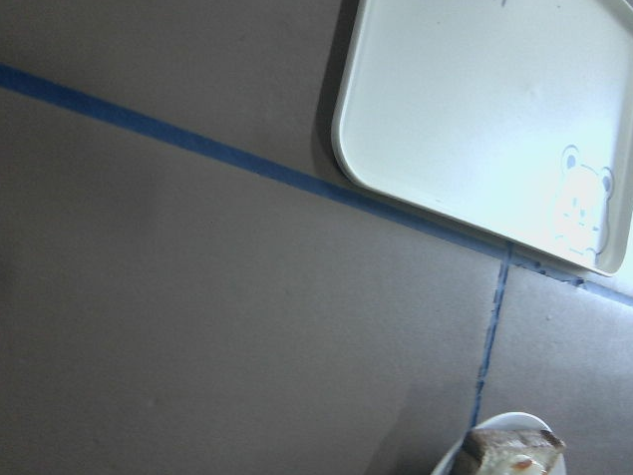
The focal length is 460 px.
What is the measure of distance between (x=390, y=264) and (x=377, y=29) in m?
0.16

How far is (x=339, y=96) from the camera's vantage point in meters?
0.29

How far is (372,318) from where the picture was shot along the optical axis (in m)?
0.32

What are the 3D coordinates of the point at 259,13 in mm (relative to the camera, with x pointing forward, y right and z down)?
(259, -32, -125)

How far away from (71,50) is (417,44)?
22.1cm

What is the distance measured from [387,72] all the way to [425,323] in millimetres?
181

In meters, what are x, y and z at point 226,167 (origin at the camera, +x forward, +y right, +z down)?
(0.253, -0.049, -0.038)

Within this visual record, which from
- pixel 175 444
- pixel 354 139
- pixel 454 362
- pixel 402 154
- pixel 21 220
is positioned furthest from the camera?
pixel 454 362

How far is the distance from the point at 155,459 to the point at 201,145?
0.17 m

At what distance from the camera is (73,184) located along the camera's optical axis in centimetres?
21.2

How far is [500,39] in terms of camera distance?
1.235 ft

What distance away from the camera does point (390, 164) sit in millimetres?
314

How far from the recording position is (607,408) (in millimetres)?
517

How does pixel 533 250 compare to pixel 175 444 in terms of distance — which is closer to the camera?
pixel 175 444

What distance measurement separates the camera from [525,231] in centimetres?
40.5

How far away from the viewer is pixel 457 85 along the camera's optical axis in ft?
1.15

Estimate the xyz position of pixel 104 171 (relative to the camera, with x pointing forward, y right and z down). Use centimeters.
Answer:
(21.9, -10.1, -3.1)

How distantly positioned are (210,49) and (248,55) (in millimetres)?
22

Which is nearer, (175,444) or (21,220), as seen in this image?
(21,220)

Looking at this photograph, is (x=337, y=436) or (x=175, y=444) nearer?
(x=175, y=444)

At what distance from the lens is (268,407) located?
0.897 ft

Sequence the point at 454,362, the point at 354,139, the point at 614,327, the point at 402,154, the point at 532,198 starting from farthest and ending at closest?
the point at 614,327, the point at 532,198, the point at 454,362, the point at 402,154, the point at 354,139

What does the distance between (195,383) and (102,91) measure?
0.15 m
